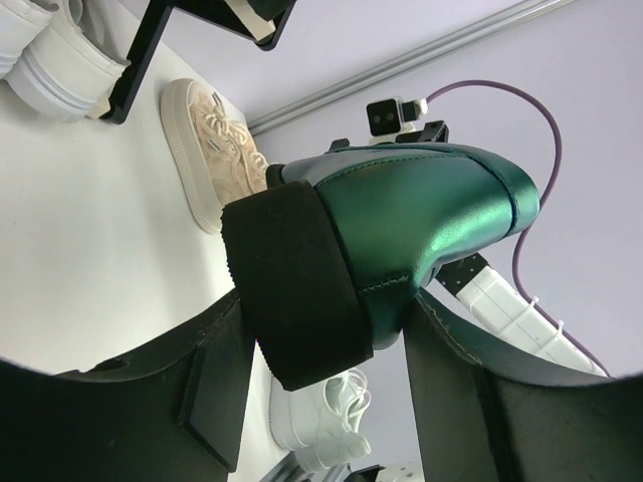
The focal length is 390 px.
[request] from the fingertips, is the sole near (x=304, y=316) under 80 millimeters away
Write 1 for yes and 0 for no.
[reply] 1
